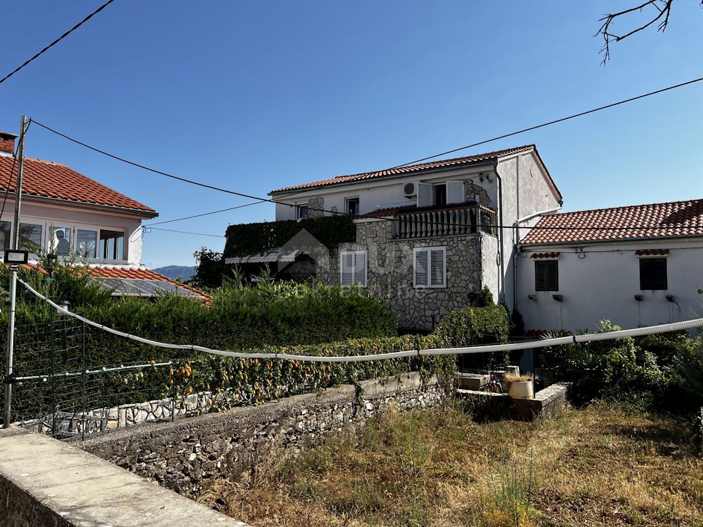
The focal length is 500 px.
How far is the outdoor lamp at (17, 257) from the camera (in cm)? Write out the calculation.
Opposite edges: (3, 257), (28, 258)
Actual span ≈ 28.3 cm
Span in pixels = √((28 − 3)² + (258 − 257)²) = 25 px
Distance = focal length × actual span / span in pixels = 500 × 28.3 / 25 = 566.0 cm
